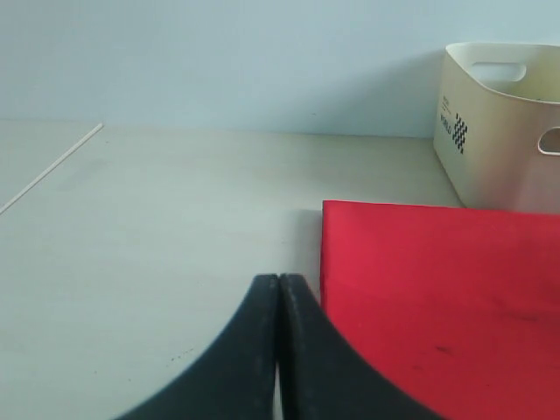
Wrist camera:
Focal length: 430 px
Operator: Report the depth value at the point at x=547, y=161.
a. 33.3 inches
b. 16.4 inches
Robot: b
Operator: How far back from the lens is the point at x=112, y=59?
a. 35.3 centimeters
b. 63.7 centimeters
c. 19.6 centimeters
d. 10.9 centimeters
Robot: b
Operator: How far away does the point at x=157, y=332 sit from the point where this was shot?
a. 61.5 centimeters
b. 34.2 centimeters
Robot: b
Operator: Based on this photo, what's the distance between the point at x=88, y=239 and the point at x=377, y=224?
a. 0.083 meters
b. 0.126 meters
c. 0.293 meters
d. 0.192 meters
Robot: c
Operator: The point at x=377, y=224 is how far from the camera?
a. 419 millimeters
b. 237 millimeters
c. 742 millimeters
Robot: a
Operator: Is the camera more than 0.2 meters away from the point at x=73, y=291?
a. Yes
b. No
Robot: a
